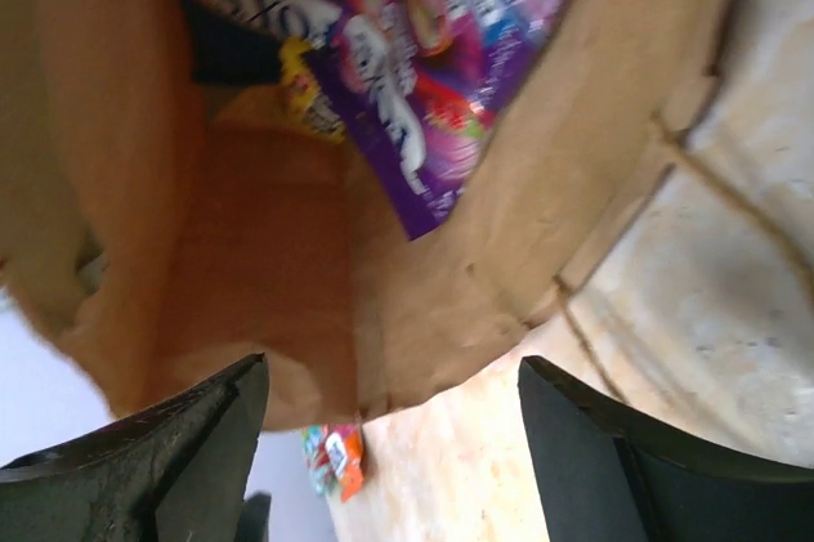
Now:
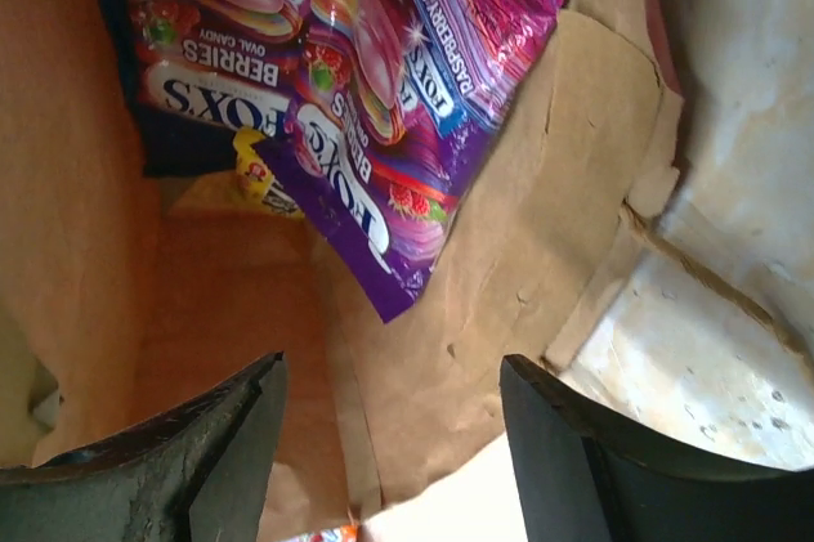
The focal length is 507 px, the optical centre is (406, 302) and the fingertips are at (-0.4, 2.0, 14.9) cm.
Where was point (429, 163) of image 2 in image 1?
[470, 75]
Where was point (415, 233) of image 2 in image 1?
[449, 151]
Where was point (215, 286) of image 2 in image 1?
[251, 198]
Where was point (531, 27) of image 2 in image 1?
out of view
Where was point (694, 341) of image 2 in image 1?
[705, 261]
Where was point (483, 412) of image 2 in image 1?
[495, 330]
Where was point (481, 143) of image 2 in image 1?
[524, 56]
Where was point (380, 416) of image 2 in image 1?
[395, 331]
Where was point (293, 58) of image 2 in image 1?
out of view
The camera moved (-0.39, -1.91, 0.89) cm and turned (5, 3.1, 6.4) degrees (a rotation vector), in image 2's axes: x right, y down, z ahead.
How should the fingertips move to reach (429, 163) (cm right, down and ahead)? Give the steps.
Same point in image 1: (470, 75)
Lens distortion: small
With the camera's turn undone = (470, 75) rotated by (-5, -3.1, -6.4) degrees = (418, 123)
Disparity in y = 123 - 163 = -40 px
Pixels from centre = 123 - 302 = -179 px
Depth = (focal length · move down - pixels from centre · move ahead) / disparity = (507 · (-1.91) - (-179) · 0.89) / (-40) = (-968.37 - (-159.31)) / (-40) = -809.06 / (-40) = 20.2 cm
Right of the camera = (x - centre x) · depth / focal length = (429 - 406) · 20.2 / 507 = 0.9 cm
Down from the camera = (y - centre y) · depth / focal length = (163 - 302) · 20.2 / 507 = -5.5 cm
From the fingertips = (right, down, depth) - fingertips = (0.9, -5.5, 20.2) - (-0.4, 2.0, 14.9) = (1.3, -7.5, 5.3) cm
Between the fingers? no
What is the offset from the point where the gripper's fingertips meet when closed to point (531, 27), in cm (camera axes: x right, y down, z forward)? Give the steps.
Same point in image 1: out of view, so can't triangulate
Depth by eye ≈ 14.5 cm
Right of the camera = (x - centre x) · depth / focal length = (531 - 406) · 14.5 / 507 = 3.6 cm
Down from the camera = (y - centre y) · depth / focal length = (27 - 302) · 14.5 / 507 = -7.9 cm
From the fingertips = (right, down, depth) - fingertips = (3.6, -7.9, 14.5) - (-0.4, 2.0, 14.9) = (4.0, -9.9, -0.4) cm
Between the fingers? no
